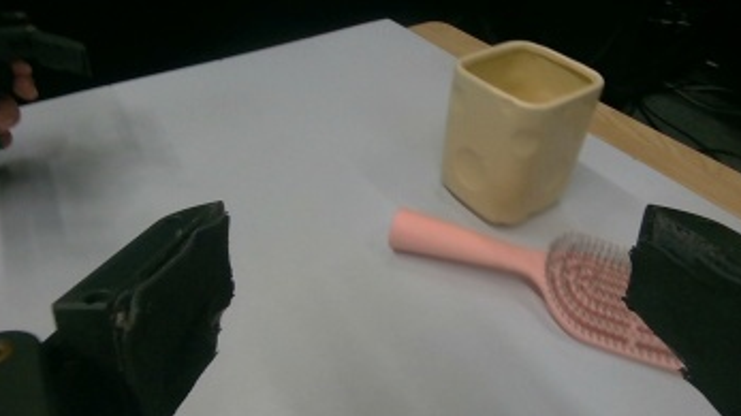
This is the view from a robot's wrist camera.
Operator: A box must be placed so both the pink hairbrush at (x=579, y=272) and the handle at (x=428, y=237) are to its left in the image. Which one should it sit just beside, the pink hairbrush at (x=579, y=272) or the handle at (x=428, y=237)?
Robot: The pink hairbrush.
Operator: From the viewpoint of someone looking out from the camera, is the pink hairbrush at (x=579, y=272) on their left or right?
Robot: Right.
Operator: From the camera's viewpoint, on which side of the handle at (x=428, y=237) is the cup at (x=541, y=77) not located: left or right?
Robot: Left.
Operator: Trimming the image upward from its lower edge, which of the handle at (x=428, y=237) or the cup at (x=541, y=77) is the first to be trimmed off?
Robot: The handle.
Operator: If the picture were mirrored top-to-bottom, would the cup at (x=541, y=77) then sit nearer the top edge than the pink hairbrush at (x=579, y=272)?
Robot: No.
